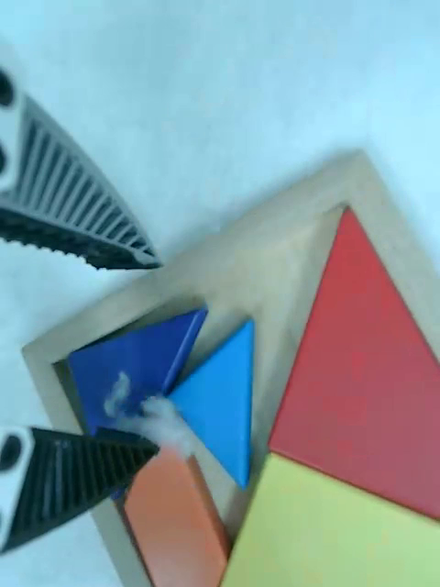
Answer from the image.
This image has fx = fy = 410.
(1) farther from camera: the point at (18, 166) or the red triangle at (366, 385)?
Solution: The red triangle at (366, 385) is farther.
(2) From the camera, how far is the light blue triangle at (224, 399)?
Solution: Somewhere near 12 centimetres.
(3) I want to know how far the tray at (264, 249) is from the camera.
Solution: The camera is 13 centimetres from the tray at (264, 249).
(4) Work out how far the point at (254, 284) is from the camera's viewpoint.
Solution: About 13 centimetres.
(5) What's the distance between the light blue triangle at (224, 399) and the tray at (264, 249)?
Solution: I'd say 5 centimetres.
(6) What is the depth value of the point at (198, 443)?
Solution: 13 centimetres from the camera.
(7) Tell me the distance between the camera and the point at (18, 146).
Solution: Approximately 8 centimetres.
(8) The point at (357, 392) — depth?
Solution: 11 centimetres or so.
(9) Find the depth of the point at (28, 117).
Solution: That's 8 centimetres.
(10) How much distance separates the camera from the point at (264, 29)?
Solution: I'd say 13 centimetres.
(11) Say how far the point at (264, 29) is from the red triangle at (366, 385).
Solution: I'd say 11 centimetres.
